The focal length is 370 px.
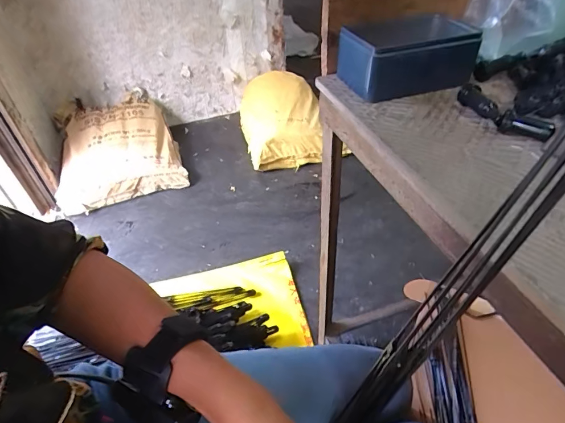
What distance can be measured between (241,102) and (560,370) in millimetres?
1739

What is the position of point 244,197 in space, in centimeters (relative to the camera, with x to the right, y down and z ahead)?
(-15.4, -5.6, 149.1)

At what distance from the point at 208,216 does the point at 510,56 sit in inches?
43.86

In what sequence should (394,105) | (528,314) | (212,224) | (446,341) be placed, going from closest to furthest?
(528,314) < (394,105) < (446,341) < (212,224)

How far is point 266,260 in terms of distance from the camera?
1209 mm

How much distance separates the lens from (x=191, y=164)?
1.628 metres

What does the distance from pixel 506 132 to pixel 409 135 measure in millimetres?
99

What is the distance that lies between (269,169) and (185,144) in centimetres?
45.1

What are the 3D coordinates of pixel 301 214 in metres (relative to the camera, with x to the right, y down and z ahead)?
(0.073, 0.010, 1.421)

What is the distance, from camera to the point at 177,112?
1813mm

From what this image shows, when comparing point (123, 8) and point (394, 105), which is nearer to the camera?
point (394, 105)

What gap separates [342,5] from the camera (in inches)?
19.30

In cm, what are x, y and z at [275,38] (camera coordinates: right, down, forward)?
(-3.0, -78.2, 168.6)

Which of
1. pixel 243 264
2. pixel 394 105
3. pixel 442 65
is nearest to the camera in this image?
pixel 394 105

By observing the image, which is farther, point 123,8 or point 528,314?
point 123,8

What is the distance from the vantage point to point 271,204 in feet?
4.760

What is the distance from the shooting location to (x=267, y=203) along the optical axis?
1.452m

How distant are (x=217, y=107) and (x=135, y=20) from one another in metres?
0.504

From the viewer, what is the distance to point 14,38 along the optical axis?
1455mm

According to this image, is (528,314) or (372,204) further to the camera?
(372,204)

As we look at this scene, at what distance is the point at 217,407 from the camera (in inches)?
9.45

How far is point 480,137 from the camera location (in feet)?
1.269

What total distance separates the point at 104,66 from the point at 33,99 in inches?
12.36
